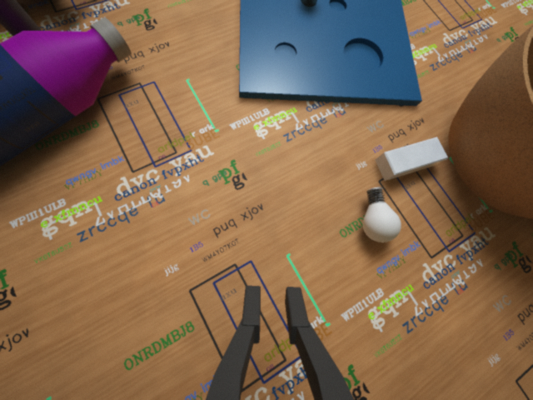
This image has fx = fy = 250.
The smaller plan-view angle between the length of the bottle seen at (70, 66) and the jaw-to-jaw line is 48 degrees.
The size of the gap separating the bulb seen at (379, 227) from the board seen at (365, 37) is 9.8 cm.
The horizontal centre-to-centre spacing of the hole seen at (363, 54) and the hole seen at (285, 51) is 8.4 cm.
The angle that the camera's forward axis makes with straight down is 16 degrees.
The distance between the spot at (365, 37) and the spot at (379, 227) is 21.3 cm.
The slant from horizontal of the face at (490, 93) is 82 degrees.
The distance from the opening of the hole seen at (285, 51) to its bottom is 0.3 cm.
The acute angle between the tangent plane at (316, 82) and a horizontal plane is 0 degrees.
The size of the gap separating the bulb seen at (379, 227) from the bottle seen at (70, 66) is 24.1 cm.
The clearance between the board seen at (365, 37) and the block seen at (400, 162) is 4.6 cm.
